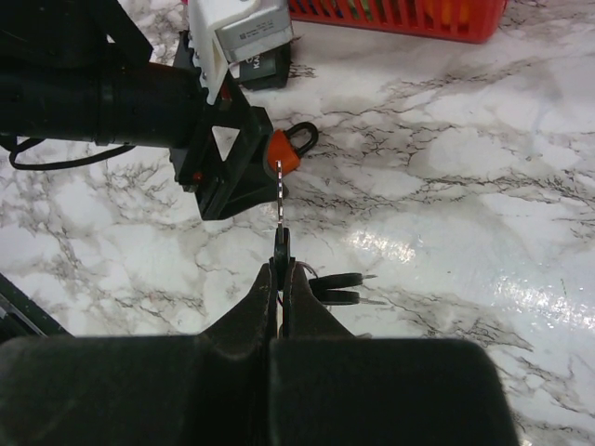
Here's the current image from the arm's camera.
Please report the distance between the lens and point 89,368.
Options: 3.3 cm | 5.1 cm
3.3 cm

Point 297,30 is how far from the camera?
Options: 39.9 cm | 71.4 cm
39.9 cm

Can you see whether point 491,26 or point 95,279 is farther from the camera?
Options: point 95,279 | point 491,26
point 95,279

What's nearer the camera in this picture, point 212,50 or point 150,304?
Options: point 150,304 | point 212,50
point 212,50

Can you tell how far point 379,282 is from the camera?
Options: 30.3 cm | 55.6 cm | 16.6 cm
30.3 cm

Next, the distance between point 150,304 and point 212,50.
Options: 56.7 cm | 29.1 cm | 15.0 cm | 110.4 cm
29.1 cm

